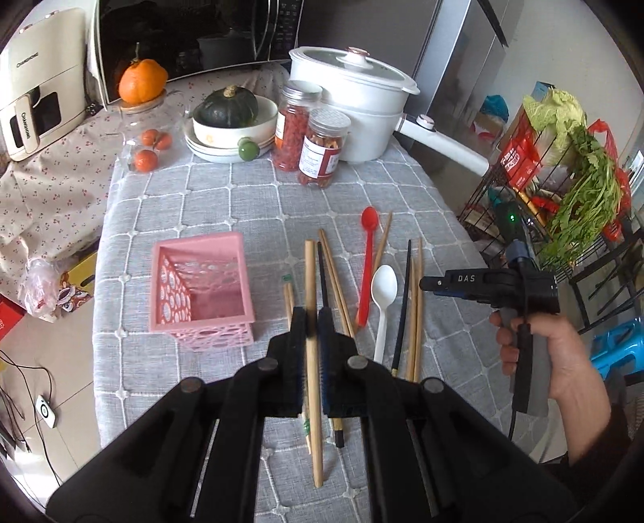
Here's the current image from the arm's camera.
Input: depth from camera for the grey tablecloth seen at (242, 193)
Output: Depth: 14 in.
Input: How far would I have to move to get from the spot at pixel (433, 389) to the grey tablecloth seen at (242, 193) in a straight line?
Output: Looks like 14 in.
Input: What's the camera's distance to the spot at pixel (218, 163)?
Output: Around 15 in.
